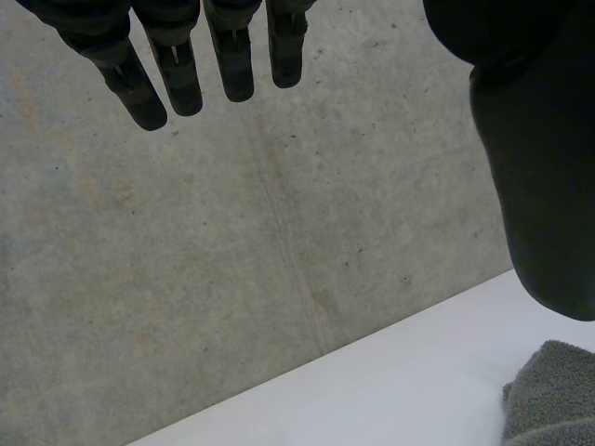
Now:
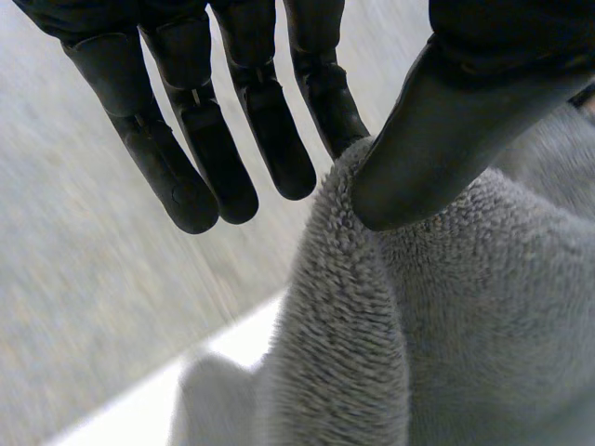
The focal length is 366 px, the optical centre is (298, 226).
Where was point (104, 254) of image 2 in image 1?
[221, 271]
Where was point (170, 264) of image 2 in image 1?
[276, 287]
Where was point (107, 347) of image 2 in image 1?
[213, 355]
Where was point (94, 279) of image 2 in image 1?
[210, 293]
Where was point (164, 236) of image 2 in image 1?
[274, 260]
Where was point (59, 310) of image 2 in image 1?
[179, 317]
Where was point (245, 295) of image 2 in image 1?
[342, 326]
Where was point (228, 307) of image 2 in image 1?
[323, 335]
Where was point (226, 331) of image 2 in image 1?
[318, 359]
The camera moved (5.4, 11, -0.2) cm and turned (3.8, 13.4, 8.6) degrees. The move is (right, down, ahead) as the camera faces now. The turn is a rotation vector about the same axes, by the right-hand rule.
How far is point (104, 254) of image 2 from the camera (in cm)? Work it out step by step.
Match in image 1: (221, 271)
Lens distortion: small
Corrected for the turn = (221, 271) rotated by (-3.8, -13.4, -8.6) degrees = (134, 319)
Shift in y = 319 − 254 = 65 px
Pixels from centre = 319 − 226 = 93 px
Depth = (focal length × move down − pixels from centre × move ahead) ÷ shift = (366 × 11 − 93 × (-0.2)) ÷ 65 = (4026 − (-18.6)) ÷ 65 = 4044.6 ÷ 65 = 62.2 cm
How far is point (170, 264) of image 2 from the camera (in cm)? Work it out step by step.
Match in image 1: (276, 287)
Lens distortion: small
Corrected for the turn = (276, 287) rotated by (-3.8, -13.4, -8.6) degrees = (199, 325)
Shift in y = 325 − 264 = 61 px
Pixels from centre = 325 − 226 = 99 px
Depth = (focal length × move down − pixels from centre × move ahead) ÷ shift = (366 × 11 − 99 × (-0.2)) ÷ 61 = (4026 − (-19.8)) ÷ 61 = 4045.8 ÷ 61 = 66.3 cm
